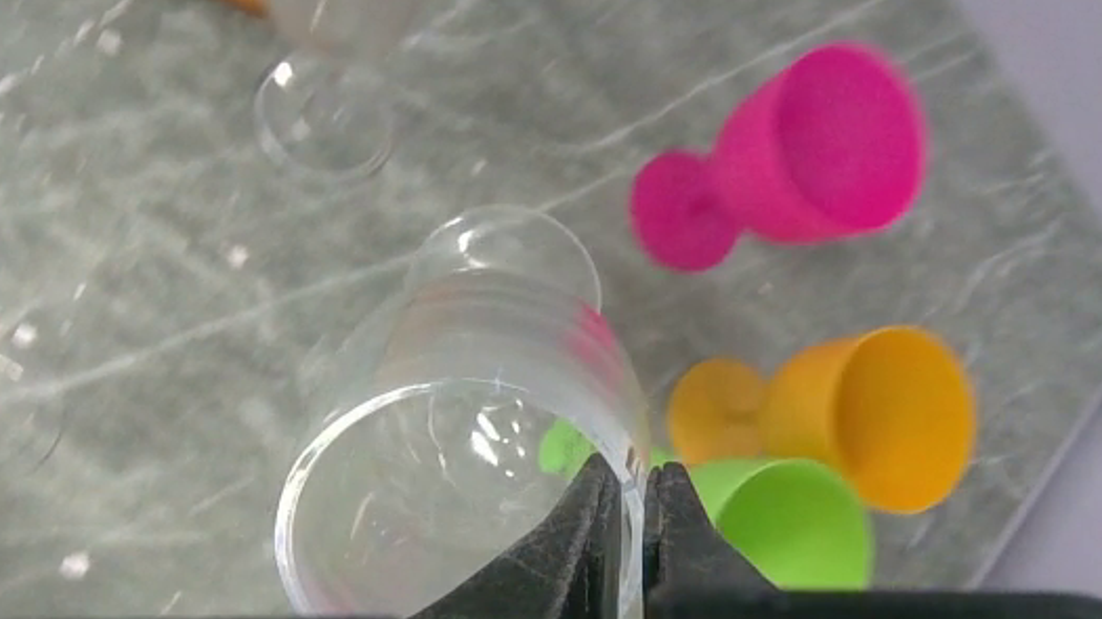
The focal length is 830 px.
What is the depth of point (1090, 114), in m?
0.595
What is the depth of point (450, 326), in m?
0.160
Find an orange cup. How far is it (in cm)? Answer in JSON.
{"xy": [874, 406], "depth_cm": 42.2}
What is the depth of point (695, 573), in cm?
9.0
